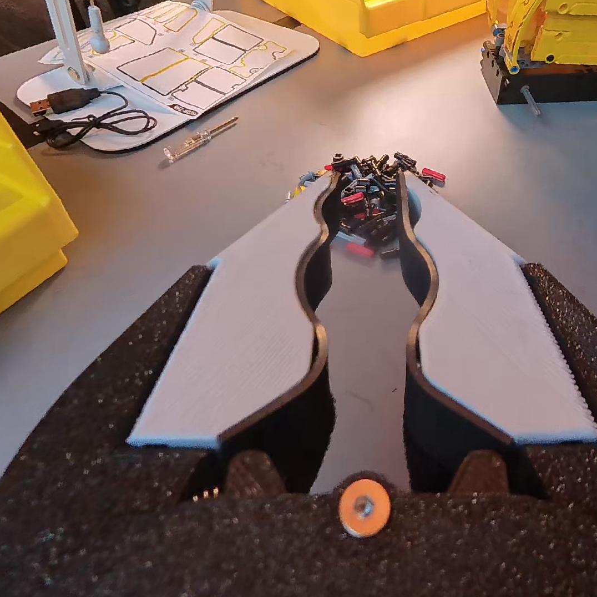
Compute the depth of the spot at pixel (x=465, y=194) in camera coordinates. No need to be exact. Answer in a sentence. It's 10 in away.
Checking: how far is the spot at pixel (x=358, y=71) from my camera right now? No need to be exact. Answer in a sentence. Its depth is about 14 in.
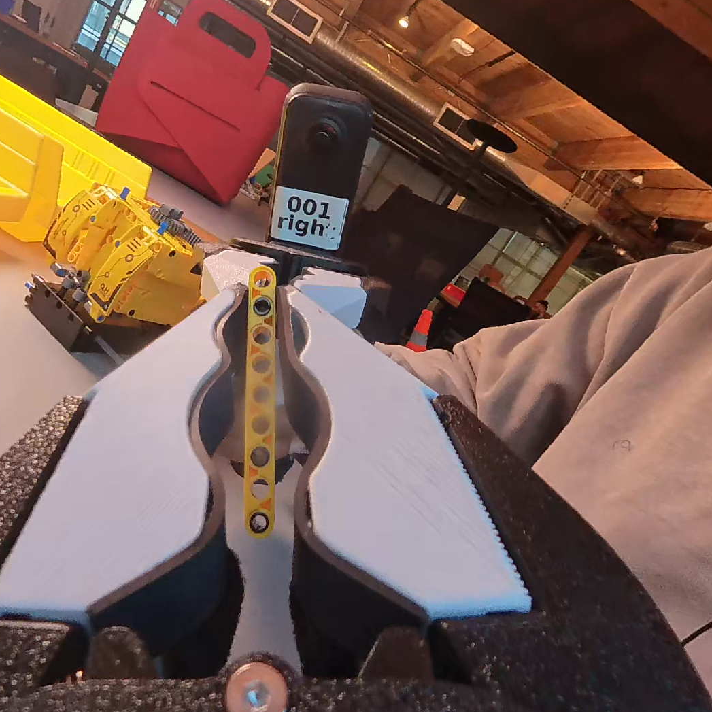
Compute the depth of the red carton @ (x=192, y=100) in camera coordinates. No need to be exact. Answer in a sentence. It's 40 in away.
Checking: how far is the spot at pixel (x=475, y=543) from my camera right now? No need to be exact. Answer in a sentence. Its depth is about 3 in.
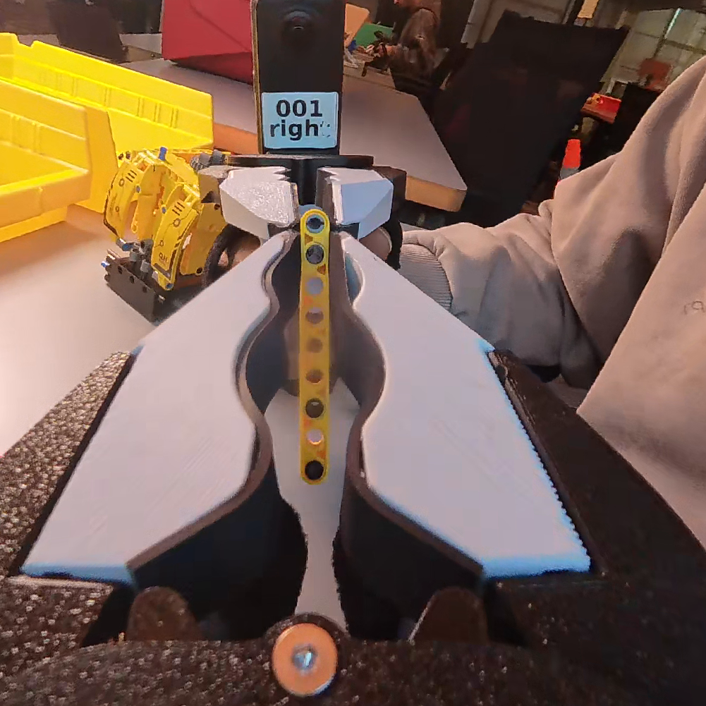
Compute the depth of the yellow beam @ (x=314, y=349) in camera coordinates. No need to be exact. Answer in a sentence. It's 6 in away.
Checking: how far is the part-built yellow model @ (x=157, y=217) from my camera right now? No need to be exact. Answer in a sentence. Its depth is about 16 in.
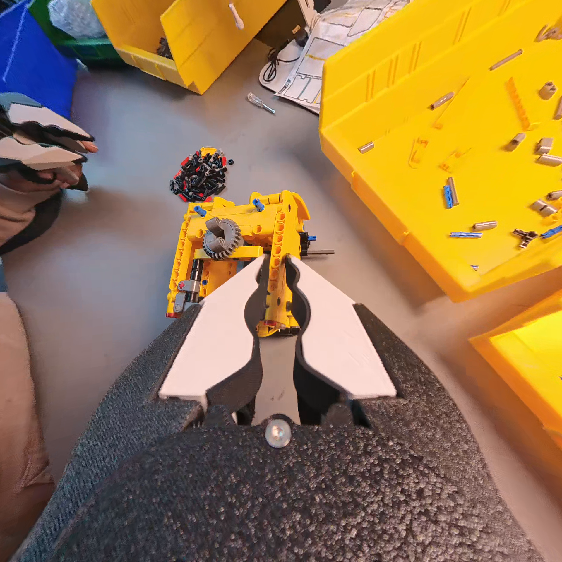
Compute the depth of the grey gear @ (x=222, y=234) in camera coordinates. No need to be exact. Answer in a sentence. It's 6 in away.
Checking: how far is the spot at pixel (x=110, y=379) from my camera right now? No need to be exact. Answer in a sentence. Its depth is about 11 in.
